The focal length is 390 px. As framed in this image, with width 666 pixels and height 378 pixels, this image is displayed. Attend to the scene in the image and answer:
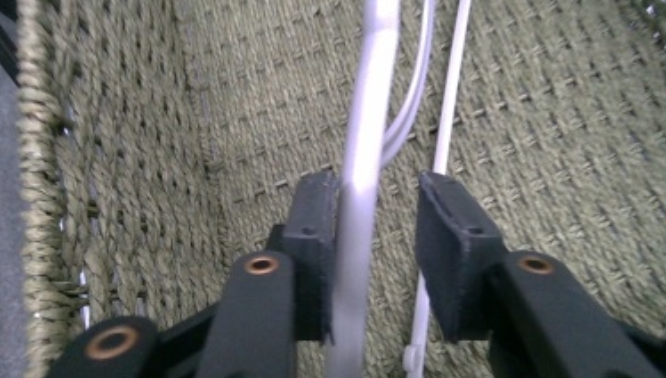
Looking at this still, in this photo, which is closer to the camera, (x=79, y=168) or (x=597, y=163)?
(x=79, y=168)

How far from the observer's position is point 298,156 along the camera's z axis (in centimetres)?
20.9

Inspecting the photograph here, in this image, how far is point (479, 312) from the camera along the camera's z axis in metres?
0.077

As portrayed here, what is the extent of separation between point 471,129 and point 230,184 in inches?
5.16

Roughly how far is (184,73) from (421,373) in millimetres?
204

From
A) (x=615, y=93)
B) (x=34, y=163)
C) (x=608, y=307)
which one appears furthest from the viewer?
(x=615, y=93)

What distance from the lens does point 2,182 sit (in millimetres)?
932

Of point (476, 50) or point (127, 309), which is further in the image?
point (476, 50)

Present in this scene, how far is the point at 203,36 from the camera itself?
0.238 meters

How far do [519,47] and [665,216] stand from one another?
109mm

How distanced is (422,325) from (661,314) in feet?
0.338

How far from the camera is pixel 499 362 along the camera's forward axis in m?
0.073

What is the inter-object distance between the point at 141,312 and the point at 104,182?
0.136 ft

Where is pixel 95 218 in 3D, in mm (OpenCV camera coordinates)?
(-68, 8, 111)

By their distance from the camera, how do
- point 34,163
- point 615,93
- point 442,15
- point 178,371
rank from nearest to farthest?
point 178,371 → point 34,163 → point 615,93 → point 442,15

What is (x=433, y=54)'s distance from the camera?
213 millimetres

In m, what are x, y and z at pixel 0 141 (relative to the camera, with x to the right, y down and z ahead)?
(-0.836, -0.119, 0.965)

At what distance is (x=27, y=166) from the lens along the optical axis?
0.097 metres

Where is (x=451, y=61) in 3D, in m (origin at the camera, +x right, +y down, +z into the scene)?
(0.065, -0.070, 0.208)

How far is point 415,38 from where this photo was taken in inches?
8.55

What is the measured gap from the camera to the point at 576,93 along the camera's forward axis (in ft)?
0.646

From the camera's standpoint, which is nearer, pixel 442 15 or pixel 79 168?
pixel 79 168

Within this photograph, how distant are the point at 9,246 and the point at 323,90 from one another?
39.98 inches
